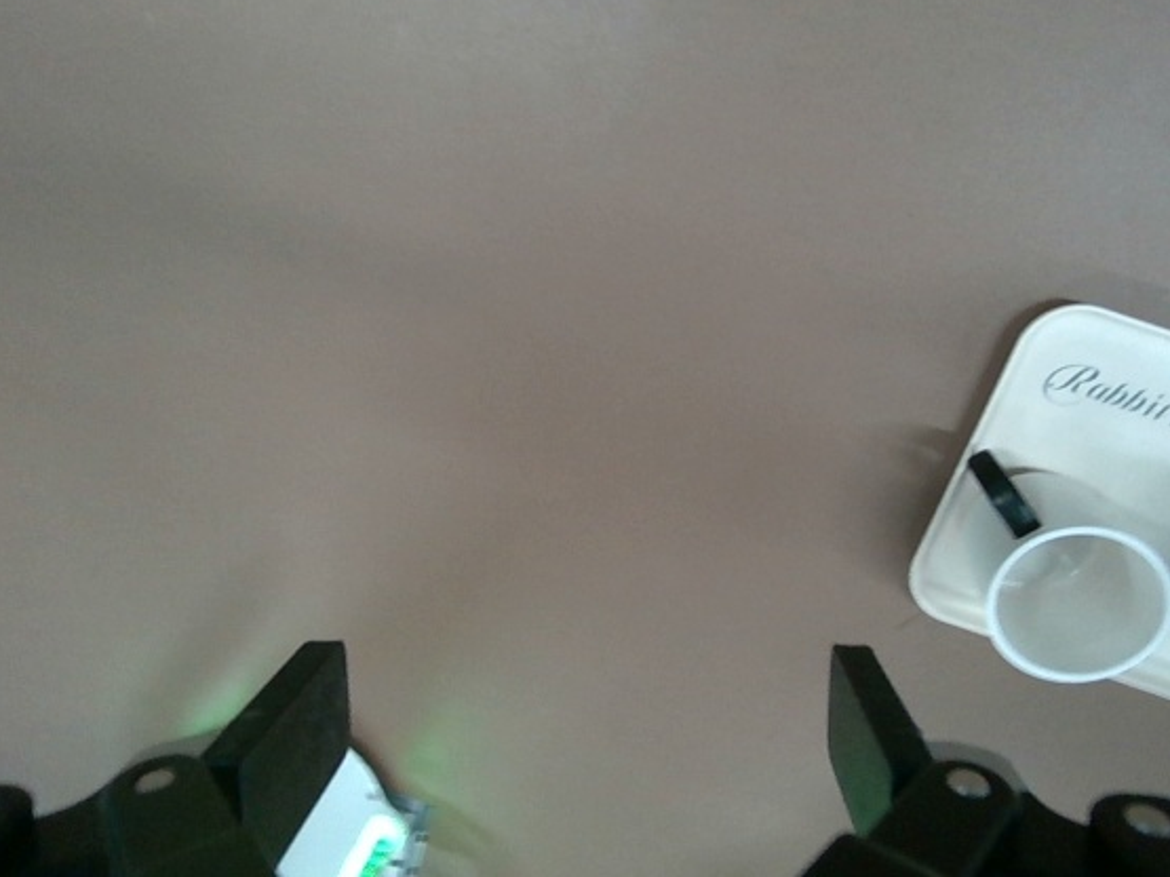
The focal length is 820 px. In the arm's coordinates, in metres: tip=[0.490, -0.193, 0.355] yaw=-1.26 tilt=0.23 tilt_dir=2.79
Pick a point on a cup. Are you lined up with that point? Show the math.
Cup: at (1082, 603)
Going straight down, the gripper lands at: (704, 325)
Offset right in the image ≈ 0.236 m
Offset up in the image ≈ -0.168 m
Image right, in the arm's axes = (cos(yaw), sin(yaw)) = (cos(-1.26), sin(-1.26)) = (0.306, -0.952)
Image up, in the arm's axes = (-sin(yaw), cos(yaw)) = (0.952, 0.306)
Move = offset right × image right + offset up × image up = 0.236 × (0.306, -0.952) + (-0.168) × (0.952, 0.306) = (-0.088, -0.276) m
New position = tip + move = (0.490, -0.193) + (-0.088, -0.276) = (0.402, -0.469) m
Distance to move = √((-0.088)² + (-0.276)²) = 0.290 m
Lined up (within 0.02 m)? 0.290 ≥ 0.02, so no
